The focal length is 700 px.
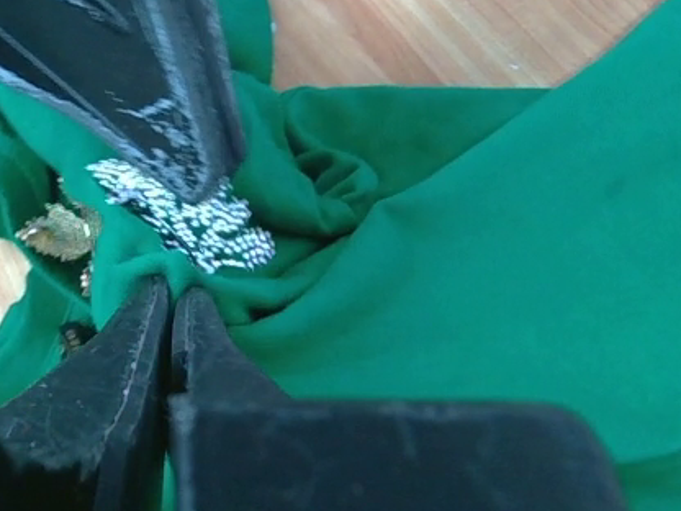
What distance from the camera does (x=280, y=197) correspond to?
0.728 feet

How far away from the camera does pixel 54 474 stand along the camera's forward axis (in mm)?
41

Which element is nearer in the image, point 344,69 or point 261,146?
point 261,146

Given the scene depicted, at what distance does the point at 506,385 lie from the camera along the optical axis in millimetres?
229

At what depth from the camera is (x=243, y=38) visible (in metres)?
0.259

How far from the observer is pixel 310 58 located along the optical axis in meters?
0.265

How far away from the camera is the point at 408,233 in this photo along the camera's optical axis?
0.756ft

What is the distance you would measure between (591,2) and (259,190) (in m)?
0.142

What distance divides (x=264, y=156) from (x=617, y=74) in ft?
0.367

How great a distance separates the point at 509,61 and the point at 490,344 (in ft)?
0.338

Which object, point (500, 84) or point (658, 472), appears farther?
point (500, 84)

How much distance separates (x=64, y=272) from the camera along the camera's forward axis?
0.222 m

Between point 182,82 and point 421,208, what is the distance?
12.3 centimetres

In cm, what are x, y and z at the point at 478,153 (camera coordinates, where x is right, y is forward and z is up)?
(4.2, 23.1, 3.2)

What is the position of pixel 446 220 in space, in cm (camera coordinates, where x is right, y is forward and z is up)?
(3.2, 23.2, 1.1)

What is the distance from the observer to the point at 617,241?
0.236 m

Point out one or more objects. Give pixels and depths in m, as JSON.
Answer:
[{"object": "brooch", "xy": [59, 231], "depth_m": 0.219}, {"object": "garment", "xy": [662, 149], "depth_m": 0.235}]

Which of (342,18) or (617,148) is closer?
(617,148)
